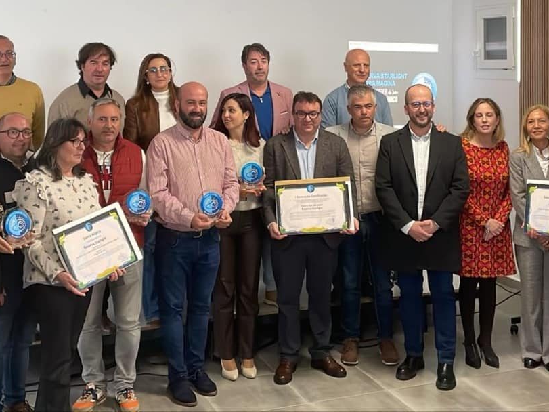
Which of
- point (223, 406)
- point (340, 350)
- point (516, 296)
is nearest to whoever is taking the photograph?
point (223, 406)

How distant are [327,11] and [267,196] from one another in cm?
227

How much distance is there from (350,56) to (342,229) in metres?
1.39

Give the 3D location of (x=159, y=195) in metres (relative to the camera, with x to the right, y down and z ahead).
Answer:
(-0.59, -0.05, 4.19)

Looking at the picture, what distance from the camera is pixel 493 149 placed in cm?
469

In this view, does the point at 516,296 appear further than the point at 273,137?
Yes

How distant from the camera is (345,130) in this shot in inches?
191

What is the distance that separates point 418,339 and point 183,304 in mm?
1405

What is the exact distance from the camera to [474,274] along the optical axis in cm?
470

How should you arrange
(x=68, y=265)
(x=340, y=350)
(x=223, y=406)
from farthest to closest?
(x=340, y=350), (x=223, y=406), (x=68, y=265)

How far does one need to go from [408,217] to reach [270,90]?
4.07 feet

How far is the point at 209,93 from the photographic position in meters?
5.84

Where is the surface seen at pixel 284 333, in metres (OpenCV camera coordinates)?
(0.06, 0.74, 4.74)

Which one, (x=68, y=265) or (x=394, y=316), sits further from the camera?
(x=394, y=316)

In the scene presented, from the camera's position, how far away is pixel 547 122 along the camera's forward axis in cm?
465

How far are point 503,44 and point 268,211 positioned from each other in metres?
3.01

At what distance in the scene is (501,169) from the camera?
4.67 meters

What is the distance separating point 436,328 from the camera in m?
4.68

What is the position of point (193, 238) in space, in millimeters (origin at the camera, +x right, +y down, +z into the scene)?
(-426, 172, 4293)

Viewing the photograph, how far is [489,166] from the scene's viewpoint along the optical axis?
4.65 metres

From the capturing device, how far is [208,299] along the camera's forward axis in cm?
447

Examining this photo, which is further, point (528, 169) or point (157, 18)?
point (157, 18)

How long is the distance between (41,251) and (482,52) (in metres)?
4.33
